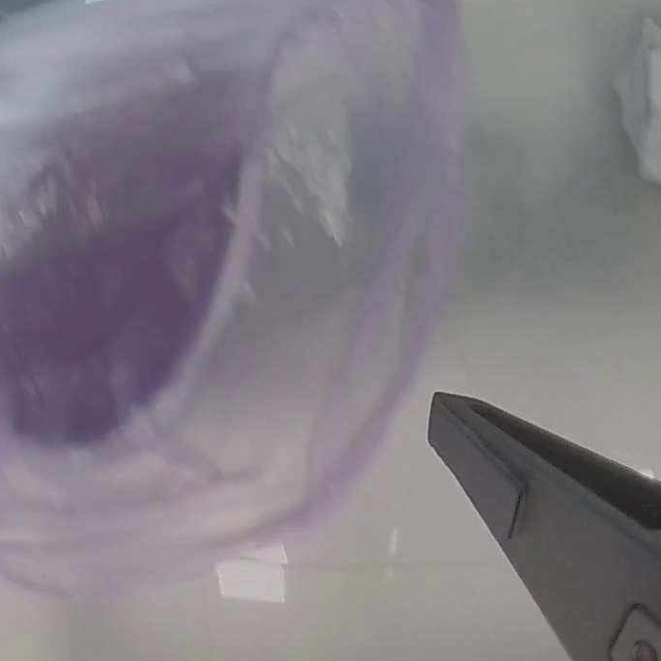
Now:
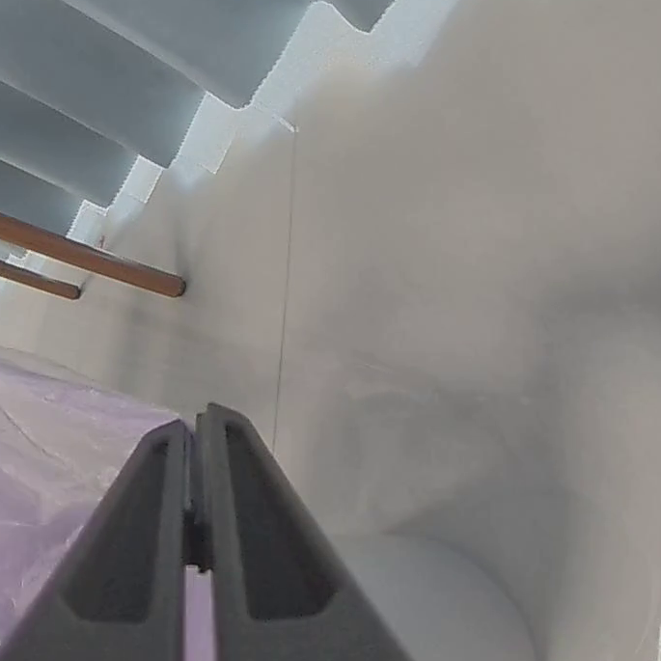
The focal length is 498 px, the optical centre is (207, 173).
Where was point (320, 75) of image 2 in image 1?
out of view
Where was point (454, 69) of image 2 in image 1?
out of view
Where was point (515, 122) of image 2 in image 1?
out of view
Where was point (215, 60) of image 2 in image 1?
out of view
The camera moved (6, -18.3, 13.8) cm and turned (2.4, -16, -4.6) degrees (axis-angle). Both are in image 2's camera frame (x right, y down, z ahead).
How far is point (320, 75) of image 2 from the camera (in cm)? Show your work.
Match in image 1: out of view, so can't triangulate
Estimated depth ≈ 54.8 cm
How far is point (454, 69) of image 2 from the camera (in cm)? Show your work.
Match in image 1: out of view, so can't triangulate
Estimated depth ≈ 39.3 cm
